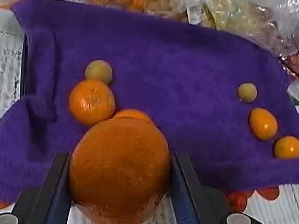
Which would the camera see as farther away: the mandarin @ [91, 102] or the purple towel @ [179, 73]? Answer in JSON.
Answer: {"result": "purple towel"}
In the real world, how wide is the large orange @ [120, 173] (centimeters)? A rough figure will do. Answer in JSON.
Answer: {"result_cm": 4}
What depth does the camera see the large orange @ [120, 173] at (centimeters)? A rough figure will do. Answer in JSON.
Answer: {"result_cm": 10}
